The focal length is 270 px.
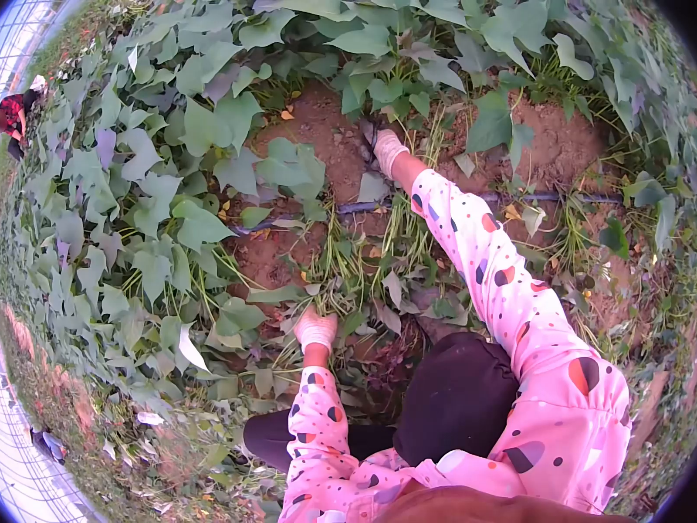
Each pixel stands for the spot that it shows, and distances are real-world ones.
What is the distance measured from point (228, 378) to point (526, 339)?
0.615m

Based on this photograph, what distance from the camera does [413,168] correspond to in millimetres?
423

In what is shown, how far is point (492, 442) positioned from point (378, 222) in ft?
1.612

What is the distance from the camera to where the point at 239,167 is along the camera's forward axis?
0.360 m

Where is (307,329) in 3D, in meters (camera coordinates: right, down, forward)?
(-0.085, 0.144, 0.547)

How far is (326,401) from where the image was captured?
17.21 inches

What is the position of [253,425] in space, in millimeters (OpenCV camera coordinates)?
(-211, 377, 504)

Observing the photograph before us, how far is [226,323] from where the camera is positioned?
18.82 inches

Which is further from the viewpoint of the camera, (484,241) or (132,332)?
(132,332)

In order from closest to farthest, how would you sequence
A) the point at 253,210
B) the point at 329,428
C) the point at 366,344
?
the point at 329,428 < the point at 253,210 < the point at 366,344

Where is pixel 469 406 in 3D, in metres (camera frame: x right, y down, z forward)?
(0.090, 0.106, 0.162)

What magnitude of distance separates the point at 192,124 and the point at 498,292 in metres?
0.434

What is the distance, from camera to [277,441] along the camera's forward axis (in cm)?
48.8

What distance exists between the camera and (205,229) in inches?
14.04

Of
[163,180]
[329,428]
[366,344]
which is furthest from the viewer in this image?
[366,344]

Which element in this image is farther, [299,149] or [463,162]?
[463,162]

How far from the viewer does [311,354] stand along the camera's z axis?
511 mm

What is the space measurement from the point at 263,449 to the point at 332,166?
2.164ft

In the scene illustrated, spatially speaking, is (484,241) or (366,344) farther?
(366,344)

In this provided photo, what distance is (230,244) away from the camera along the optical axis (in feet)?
2.105

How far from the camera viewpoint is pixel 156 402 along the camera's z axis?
0.521 meters

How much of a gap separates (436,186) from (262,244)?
1.410 feet

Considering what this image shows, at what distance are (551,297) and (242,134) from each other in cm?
43.0
